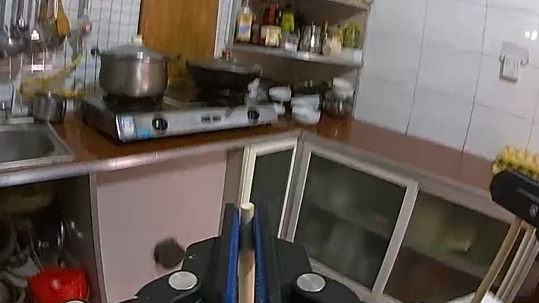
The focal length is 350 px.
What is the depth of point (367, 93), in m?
1.860
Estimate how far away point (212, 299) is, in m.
0.073
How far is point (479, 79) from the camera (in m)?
1.409
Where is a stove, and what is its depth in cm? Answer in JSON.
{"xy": [125, 119], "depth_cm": 98.7}
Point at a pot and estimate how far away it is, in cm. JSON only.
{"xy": [134, 70], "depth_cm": 109.2}
